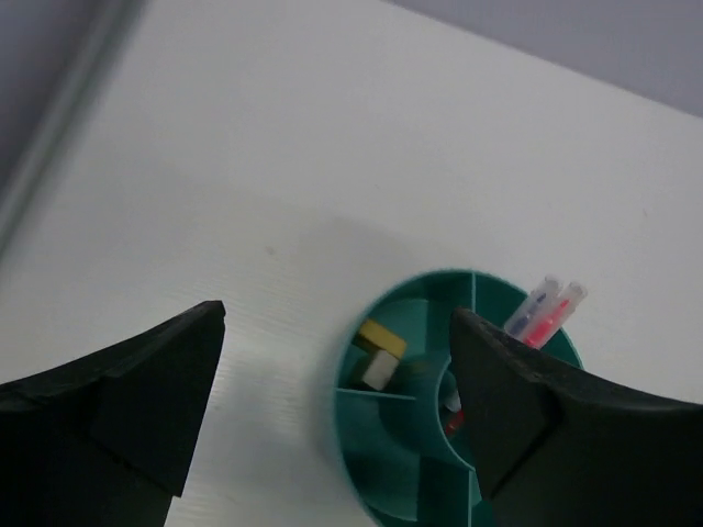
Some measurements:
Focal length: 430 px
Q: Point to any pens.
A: (544, 311)
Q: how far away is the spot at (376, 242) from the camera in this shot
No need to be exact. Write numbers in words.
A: Thirty-four centimetres
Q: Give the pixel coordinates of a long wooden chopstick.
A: No long wooden chopstick visible
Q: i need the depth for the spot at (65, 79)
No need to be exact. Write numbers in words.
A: Thirty-four centimetres
